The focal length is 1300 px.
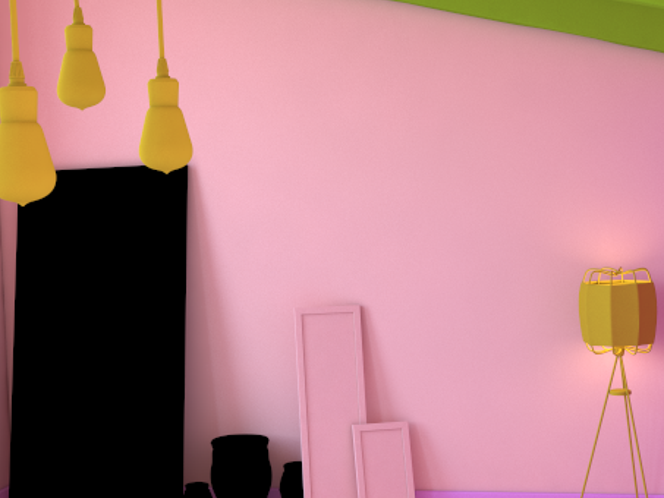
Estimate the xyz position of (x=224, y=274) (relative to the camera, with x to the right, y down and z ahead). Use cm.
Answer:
(-68, 16, 828)

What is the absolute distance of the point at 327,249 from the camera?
814 cm

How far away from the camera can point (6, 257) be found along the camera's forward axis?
8566mm

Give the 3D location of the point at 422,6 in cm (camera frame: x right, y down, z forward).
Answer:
(55, -147, 795)

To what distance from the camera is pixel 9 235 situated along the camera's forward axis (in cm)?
855

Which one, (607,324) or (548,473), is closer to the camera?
(607,324)

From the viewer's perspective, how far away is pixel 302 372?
7985 mm

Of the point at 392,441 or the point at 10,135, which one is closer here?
the point at 10,135

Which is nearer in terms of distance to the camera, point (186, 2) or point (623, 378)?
point (623, 378)

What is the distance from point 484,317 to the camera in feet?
26.1

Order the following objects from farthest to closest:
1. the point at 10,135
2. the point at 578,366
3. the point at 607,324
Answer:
the point at 578,366 → the point at 607,324 → the point at 10,135

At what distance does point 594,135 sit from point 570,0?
0.80m

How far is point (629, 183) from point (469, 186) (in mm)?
935

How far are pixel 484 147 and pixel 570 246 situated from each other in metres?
0.79

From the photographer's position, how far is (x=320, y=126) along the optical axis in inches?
319

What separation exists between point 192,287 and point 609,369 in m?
2.63

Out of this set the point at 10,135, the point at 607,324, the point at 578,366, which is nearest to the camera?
the point at 10,135

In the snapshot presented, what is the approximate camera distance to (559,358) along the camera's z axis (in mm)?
7887

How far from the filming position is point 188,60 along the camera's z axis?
325 inches

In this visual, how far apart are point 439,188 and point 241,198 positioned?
1.25 m

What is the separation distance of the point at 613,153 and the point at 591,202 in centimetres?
32

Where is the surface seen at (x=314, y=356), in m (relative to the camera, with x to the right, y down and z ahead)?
(-0.11, 0.66, 8.01)

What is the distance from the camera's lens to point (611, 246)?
780 centimetres
